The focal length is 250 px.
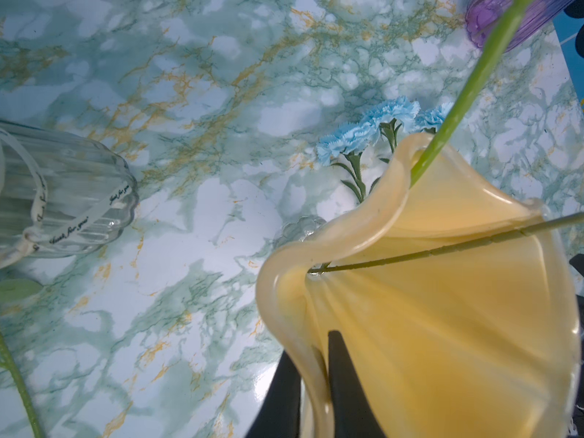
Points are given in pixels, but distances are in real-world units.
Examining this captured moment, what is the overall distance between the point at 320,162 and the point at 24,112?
0.30 m

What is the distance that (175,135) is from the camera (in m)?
0.28

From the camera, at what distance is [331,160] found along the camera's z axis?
0.32m

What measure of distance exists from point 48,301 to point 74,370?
0.07 metres

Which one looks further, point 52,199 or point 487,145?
point 487,145

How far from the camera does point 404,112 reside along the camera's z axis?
278 millimetres

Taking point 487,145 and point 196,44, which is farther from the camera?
point 487,145

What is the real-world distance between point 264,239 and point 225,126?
13.3 centimetres

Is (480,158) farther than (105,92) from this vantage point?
Yes

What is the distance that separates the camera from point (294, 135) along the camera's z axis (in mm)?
308

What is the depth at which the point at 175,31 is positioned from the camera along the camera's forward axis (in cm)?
28.0

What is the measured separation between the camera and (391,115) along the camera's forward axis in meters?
0.28

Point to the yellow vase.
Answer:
(441,322)

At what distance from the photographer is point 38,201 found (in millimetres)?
152

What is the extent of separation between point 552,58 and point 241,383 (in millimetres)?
728

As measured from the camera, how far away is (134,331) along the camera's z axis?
27.3 centimetres

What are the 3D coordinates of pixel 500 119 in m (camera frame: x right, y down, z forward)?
(0.356, -0.158, 0.382)

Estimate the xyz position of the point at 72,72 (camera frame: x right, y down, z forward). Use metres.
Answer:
(-0.223, -0.141, 0.260)
